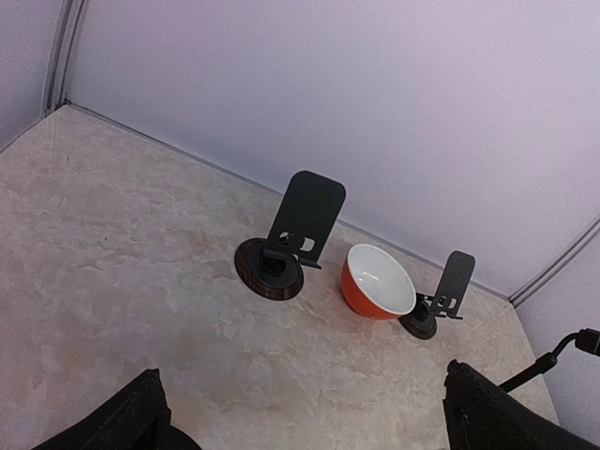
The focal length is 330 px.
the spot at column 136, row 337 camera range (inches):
10.2
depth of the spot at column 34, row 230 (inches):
10.3
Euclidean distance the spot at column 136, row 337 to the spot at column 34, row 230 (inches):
6.2
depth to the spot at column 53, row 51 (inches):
14.1
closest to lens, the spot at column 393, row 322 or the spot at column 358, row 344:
spot at column 358, row 344
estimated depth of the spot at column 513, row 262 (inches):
28.4
